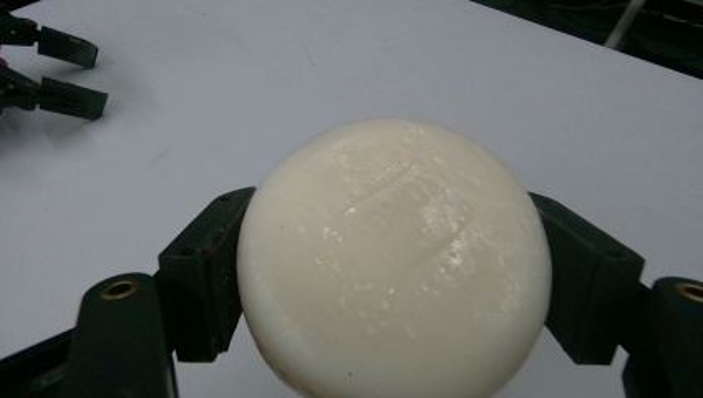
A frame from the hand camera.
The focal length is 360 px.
[request] Determine the distance from the soap bar at (395, 262) to the point at (531, 292).
[reply] ~0.026 m.
[request] I'd like to know how much farther the point at (128, 249) is than the soap bar at (395, 262) from where the camera is.
[reply] ~0.152 m.
[request] The point at (312, 234) or the point at (227, 22), farther from camera?
[reply] The point at (227, 22).
[request] Camera distance of the point at (213, 111)?
[reply] ~0.290 m.
[request] Quick check: how far is the point at (470, 236) from the point at (213, 111)?
[reply] ~0.270 m.
